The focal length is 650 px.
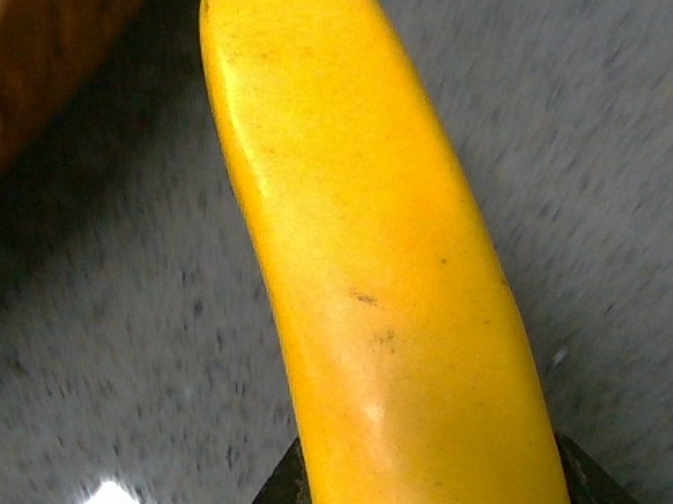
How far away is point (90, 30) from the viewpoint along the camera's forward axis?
0.158 m

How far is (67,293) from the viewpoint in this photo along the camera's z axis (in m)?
0.169

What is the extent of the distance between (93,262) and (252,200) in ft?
0.337

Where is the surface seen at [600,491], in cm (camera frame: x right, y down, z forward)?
(3.3, 2.9, 7.6)

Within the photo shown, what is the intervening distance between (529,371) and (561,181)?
0.103 metres

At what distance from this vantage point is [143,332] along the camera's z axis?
0.161 m

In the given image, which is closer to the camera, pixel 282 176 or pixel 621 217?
pixel 282 176

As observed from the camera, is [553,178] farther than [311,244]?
Yes

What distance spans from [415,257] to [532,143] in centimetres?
11.1

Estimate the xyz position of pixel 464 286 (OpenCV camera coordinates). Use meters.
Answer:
(0.015, 0.004, 0.076)

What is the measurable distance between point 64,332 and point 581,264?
13.0 centimetres

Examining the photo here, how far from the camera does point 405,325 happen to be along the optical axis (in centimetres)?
7.2

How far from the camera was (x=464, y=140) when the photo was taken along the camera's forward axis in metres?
0.177

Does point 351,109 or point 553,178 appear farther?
point 553,178

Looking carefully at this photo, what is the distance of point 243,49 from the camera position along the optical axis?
0.090 m

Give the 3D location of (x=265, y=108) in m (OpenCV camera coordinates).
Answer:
(-0.009, -0.018, 0.085)

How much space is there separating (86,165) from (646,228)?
0.493 ft

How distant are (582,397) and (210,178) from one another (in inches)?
4.33

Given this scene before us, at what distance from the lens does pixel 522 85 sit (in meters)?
0.183

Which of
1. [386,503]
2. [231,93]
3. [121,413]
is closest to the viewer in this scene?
[386,503]

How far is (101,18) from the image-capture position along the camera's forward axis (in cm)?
15.9

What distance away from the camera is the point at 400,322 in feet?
0.238

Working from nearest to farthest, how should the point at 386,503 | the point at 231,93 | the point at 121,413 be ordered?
the point at 386,503
the point at 231,93
the point at 121,413
